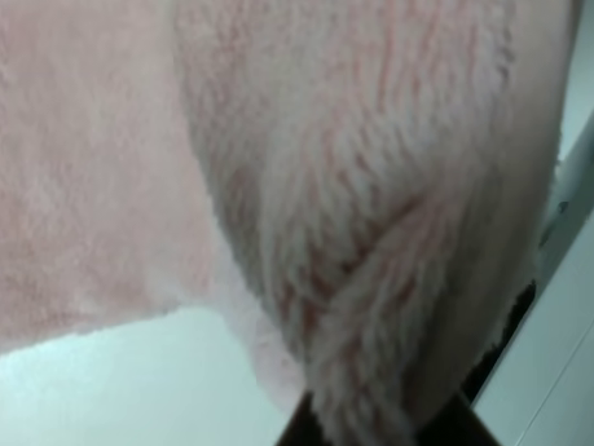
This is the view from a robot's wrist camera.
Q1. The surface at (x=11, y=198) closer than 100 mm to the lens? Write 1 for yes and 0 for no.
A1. 0

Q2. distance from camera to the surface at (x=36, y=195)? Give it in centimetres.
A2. 21.1 cm from the camera.

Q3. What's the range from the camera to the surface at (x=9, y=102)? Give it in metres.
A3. I'd say 0.203 m.

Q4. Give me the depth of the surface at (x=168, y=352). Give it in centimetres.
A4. Depth: 27.4 cm.

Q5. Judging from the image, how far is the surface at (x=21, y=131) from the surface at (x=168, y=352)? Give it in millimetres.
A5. Roughly 100 mm in a straight line.

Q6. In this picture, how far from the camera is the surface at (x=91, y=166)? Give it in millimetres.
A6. Maybe 202 mm.

